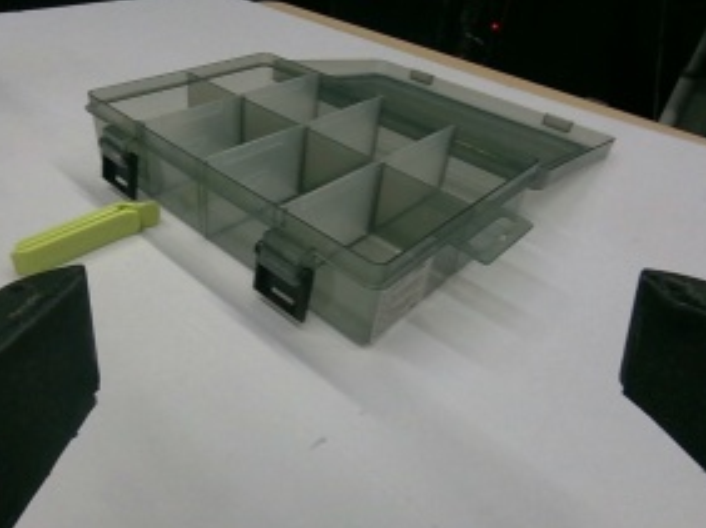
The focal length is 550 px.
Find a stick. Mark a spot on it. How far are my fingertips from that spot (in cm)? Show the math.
Where the fingertips would meet: pixel (355, 283), depth ≈ 11.2 cm
Stick: pixel (83, 236), depth ≈ 23.6 cm
Ahead = object depth - fingertip depth = 23.6 - 11.2 = 12.4 cm
Right of the fingertips ≈ -10.8 cm
Down from the fingertips ≈ -1.3 cm
Distance = sqrt(ahead^2 + right^2 + down^2) = sqrt(12.4^2 + (-10.8)^2 + (-1.3)^2) = 16.5 cm
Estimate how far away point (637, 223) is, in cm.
30.0
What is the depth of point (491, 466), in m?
0.172
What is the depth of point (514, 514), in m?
0.160
